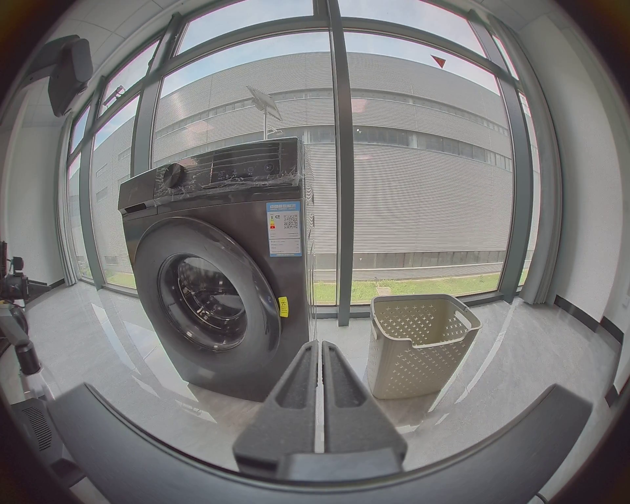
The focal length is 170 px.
Input: point x=346, y=315 or point x=222, y=157 nearer to camera
Output: Comparing how far point x=346, y=315 and point x=222, y=157 are from the camera, the nearer is point x=222, y=157.
Input: In this picture, how far from the camera is point x=187, y=209 in cm?
Output: Point x=187, y=209 appears at a camera distance of 32.3 centimetres.
Input: how far away is point x=300, y=266 from the camera in this shot
[cm]
Output: The camera is separated from point x=300, y=266 by 34.9 centimetres.
Input: What's the range from the camera to point x=175, y=292 in cm?
Output: The z-distance from the camera to point x=175, y=292 is 43.5 centimetres.
Input: Determine whether point x=286, y=160 is located at a distance greater than 51 centimetres from the camera. (yes/no)
Output: No.
Input: depth of point x=234, y=156
[cm]
Output: The photo places point x=234, y=156 at a depth of 29.6 centimetres.
Input: Please estimate how far point x=187, y=209 lies from point x=286, y=160. [cm]
Output: The distance of point x=187, y=209 from point x=286, y=160 is about 24.6 centimetres.
